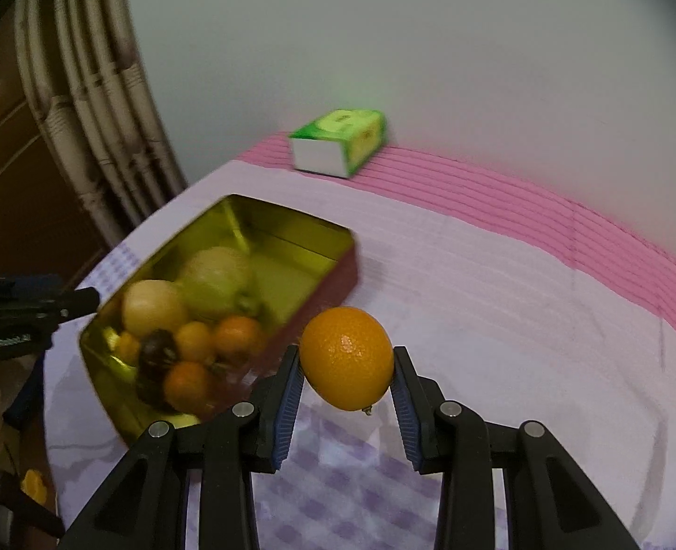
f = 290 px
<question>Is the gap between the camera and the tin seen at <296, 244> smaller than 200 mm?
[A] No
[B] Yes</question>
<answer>A</answer>
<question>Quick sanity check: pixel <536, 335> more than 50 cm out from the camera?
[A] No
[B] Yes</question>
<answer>A</answer>
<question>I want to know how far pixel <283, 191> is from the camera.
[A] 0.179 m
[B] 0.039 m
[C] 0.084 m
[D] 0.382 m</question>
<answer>D</answer>
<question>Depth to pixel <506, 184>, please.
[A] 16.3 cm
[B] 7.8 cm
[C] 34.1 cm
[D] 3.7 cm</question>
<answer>C</answer>
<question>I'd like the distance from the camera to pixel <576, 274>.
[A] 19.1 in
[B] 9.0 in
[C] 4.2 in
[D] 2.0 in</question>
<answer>B</answer>
